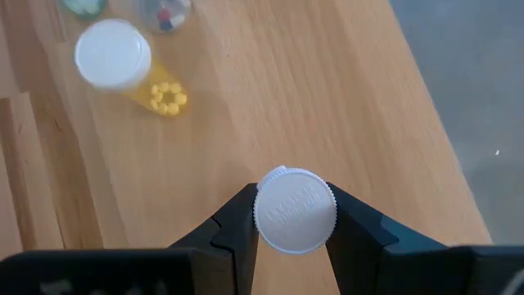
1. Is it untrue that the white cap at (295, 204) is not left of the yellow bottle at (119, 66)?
No.
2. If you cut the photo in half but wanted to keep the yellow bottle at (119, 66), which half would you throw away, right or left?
Right.
